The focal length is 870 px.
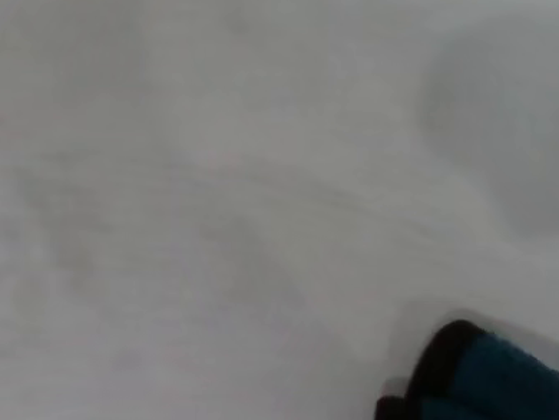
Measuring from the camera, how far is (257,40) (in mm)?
214

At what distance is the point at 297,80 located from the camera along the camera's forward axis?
0.213 meters

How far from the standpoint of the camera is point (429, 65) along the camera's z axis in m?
0.218

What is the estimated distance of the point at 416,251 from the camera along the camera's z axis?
0.696 feet

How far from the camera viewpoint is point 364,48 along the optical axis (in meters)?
0.217

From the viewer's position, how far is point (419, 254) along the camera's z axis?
0.696 feet
